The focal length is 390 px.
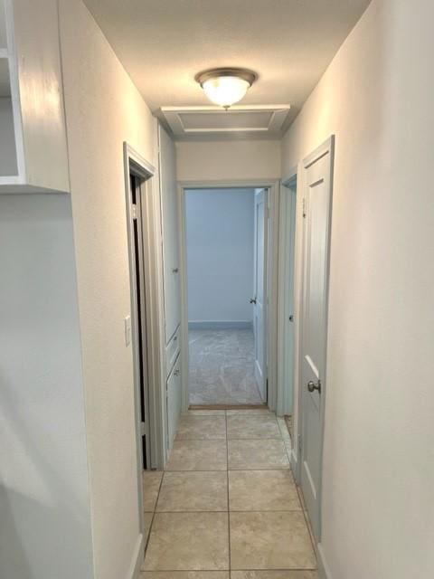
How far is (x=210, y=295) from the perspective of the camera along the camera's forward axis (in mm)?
6695

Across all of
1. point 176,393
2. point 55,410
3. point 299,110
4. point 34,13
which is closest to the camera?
point 34,13

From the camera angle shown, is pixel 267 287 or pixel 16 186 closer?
pixel 16 186

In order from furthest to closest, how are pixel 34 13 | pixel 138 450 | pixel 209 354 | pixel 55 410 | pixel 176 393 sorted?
pixel 209 354 > pixel 176 393 > pixel 138 450 > pixel 55 410 > pixel 34 13

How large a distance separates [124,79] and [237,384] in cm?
333

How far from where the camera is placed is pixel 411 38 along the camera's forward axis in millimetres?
1030

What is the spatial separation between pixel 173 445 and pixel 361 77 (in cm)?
279

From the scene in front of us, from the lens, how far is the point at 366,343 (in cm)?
137

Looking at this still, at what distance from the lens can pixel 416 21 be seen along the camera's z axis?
1006mm

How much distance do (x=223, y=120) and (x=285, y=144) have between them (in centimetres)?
66

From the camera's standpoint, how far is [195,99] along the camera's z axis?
229 centimetres

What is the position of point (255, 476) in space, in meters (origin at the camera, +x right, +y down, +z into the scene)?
(0.27, 1.30, 2.74)

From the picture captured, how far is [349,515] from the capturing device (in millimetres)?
1543

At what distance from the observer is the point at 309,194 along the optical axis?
2301 millimetres

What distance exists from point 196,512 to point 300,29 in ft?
8.41

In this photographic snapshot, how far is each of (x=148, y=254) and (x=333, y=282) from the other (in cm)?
129

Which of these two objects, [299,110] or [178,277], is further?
[178,277]

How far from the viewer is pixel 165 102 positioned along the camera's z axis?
91.3 inches

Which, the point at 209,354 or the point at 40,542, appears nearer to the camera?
the point at 40,542

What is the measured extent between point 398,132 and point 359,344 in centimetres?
72

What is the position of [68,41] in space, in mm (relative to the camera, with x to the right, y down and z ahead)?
(-457, -763, 1207)

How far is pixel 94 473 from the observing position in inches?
55.1

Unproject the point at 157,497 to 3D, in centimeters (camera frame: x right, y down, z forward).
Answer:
(-39, 135, 256)
